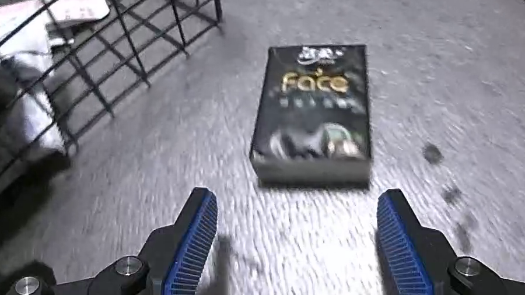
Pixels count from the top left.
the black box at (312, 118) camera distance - 0.143 meters
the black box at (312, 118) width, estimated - 0.045 meters
